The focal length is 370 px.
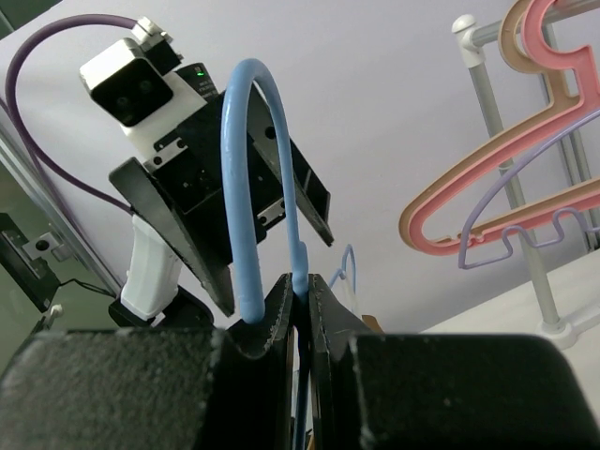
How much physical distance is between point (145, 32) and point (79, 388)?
0.779ft

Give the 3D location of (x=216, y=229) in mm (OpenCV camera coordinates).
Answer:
(-48, 17, 254)

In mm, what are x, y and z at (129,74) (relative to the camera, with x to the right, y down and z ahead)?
(-92, -76, 225)

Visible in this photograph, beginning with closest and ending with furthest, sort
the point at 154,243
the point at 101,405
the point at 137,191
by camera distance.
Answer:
the point at 101,405
the point at 137,191
the point at 154,243

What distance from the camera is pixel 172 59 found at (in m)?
0.24

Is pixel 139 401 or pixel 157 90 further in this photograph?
pixel 157 90

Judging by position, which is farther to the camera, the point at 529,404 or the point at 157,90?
the point at 157,90

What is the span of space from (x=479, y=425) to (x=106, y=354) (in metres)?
0.04

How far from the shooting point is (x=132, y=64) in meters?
0.22

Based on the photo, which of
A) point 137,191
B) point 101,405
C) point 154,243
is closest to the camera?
point 101,405

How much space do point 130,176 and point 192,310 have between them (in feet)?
1.18

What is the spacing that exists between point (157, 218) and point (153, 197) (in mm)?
14

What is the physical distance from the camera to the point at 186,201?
24.9 centimetres

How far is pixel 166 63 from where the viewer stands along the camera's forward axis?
0.789ft

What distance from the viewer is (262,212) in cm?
27.6

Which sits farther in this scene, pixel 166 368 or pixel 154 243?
pixel 154 243

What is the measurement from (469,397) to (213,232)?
0.23 metres

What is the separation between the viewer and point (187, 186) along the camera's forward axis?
249 mm

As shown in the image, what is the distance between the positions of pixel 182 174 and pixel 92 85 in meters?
0.07

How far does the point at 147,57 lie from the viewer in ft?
0.76

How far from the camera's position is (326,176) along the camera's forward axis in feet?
2.22

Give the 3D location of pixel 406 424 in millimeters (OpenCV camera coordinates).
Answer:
(14, 25, 39)

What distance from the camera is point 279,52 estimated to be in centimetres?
61.3
